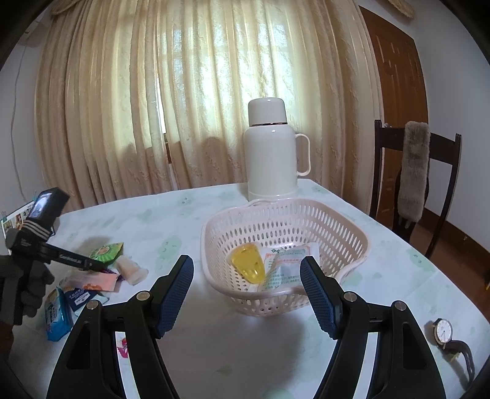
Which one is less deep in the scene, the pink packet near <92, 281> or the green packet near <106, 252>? the pink packet
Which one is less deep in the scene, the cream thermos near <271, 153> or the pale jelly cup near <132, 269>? the pale jelly cup
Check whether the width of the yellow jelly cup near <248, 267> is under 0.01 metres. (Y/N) N
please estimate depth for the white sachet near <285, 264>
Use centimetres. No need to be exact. about 21 centimetres
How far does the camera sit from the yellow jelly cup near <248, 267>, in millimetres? about 218 millimetres
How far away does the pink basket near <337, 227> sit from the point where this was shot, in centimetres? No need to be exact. about 21 centimetres
